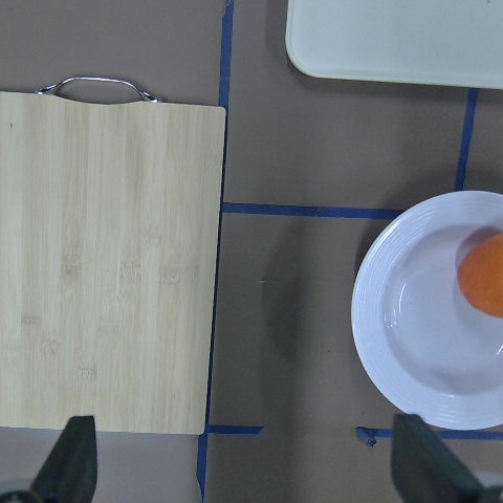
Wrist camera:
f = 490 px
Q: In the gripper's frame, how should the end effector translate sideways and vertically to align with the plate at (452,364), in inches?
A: right 9.7 inches, down 3.9 inches
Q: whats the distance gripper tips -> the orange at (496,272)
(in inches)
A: 14.7 inches
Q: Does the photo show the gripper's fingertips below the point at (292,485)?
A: no
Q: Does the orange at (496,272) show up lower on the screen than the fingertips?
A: no
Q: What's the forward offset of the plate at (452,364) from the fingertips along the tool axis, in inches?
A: 13.5 inches
